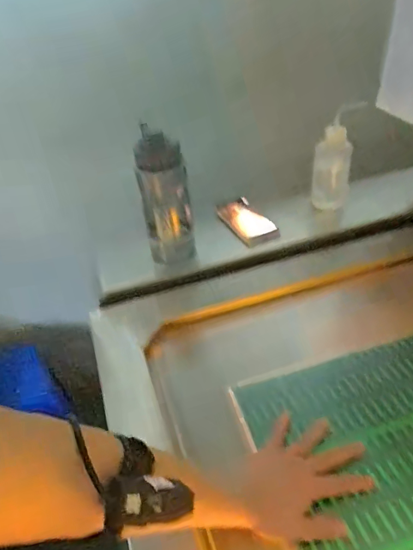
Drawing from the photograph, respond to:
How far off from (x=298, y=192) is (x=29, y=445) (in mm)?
1388

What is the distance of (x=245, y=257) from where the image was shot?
0.855m

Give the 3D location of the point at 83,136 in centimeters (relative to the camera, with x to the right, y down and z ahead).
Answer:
(-30.3, -34.2, 105.7)

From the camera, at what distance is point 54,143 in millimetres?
1071

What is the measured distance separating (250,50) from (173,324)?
0.685m

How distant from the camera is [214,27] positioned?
0.877m

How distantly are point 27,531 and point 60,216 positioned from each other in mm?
1015

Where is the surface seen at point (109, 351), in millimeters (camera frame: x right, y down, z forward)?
(-156, 124, 690)

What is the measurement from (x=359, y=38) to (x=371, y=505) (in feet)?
3.383

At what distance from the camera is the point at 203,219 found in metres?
0.895

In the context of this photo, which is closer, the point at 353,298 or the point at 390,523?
the point at 390,523

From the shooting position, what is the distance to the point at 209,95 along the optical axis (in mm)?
1052

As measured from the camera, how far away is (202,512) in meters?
0.452

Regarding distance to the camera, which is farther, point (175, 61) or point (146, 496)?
point (175, 61)

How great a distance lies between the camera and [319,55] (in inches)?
42.76

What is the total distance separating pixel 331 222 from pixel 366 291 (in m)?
0.220

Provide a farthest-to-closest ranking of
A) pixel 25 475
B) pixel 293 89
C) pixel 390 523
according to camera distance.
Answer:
pixel 293 89 > pixel 390 523 > pixel 25 475

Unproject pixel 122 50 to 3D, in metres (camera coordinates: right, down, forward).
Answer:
(-0.156, -0.417, 0.795)

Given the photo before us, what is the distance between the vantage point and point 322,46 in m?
1.055

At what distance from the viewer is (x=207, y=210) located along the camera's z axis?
0.927 metres

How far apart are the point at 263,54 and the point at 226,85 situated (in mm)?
114

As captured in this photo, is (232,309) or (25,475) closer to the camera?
(25,475)

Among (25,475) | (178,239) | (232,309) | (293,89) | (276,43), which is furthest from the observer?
(293,89)
